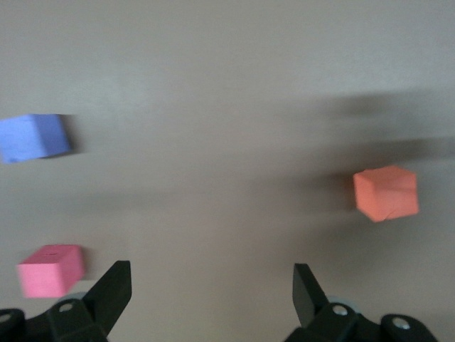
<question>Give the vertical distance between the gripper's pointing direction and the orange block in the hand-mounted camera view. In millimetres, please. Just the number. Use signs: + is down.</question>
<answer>-16</answer>
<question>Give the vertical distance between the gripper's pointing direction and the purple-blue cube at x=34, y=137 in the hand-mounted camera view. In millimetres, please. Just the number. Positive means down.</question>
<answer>-93</answer>
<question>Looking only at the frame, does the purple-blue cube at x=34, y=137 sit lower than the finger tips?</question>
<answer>no</answer>
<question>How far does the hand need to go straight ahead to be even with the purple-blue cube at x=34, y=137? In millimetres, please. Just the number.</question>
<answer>218</answer>
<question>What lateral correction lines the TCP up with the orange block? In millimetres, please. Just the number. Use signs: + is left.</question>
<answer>-229</answer>
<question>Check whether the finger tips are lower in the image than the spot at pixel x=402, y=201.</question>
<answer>yes</answer>
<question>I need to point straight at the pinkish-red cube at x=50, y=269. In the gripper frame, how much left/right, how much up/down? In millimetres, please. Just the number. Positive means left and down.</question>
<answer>[+265, +107]</answer>
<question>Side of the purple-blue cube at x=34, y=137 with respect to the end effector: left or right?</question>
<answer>left</answer>
